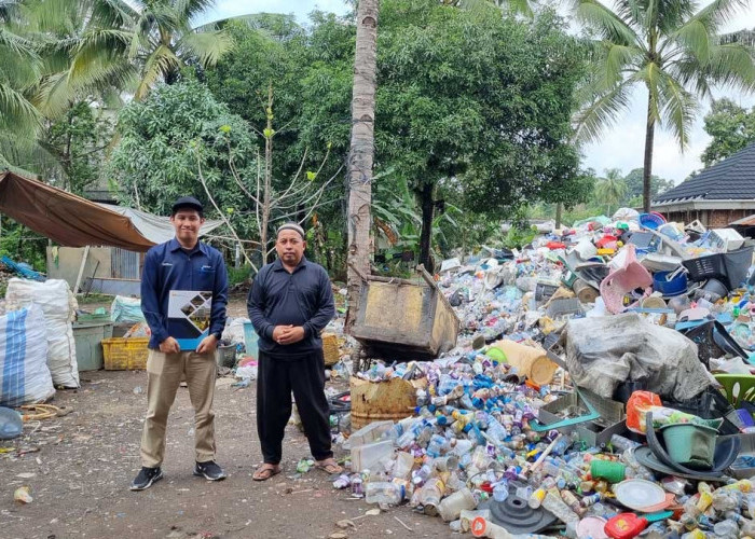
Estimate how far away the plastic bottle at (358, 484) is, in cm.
419.9
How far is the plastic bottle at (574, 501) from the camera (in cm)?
369.7
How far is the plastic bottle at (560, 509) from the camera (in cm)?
365.0
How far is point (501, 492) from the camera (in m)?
3.83
